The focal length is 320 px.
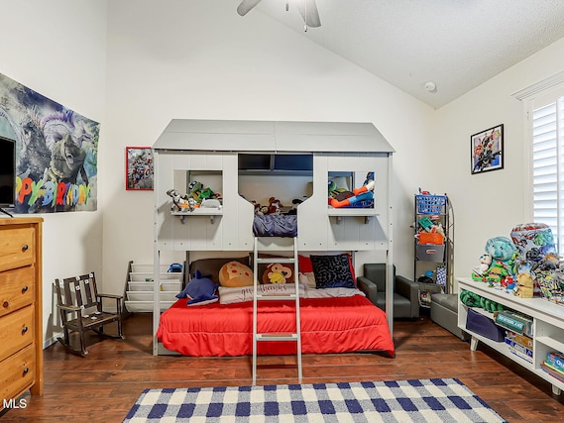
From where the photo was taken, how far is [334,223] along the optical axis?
3175mm

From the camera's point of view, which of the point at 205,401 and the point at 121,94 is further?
the point at 121,94

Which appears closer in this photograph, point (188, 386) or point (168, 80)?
point (188, 386)

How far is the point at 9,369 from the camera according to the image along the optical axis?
6.46 feet

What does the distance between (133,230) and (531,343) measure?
4208 millimetres

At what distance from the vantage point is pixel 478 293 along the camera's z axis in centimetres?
293

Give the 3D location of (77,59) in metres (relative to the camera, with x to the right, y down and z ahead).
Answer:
(-2.26, -1.68, 3.51)

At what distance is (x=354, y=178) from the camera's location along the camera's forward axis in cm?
401

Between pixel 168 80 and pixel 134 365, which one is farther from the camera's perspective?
pixel 168 80

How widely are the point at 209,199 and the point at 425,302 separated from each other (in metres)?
2.92

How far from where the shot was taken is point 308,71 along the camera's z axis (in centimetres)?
426

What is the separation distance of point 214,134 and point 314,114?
5.44 ft

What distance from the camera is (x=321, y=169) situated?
3115 millimetres

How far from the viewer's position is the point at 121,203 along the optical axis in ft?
13.5

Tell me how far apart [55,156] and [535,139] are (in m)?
4.52

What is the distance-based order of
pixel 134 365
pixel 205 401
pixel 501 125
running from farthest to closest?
pixel 501 125, pixel 134 365, pixel 205 401

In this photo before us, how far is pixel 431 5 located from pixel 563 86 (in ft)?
4.12

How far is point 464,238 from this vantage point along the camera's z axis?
388 cm

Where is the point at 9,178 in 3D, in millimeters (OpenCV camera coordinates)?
(-1899, -228, 2193)

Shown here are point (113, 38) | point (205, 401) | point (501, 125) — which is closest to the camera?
point (205, 401)

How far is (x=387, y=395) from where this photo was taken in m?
2.31

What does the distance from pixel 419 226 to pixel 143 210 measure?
352cm

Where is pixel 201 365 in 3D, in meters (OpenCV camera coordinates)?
(-0.70, 1.34, 2.79)
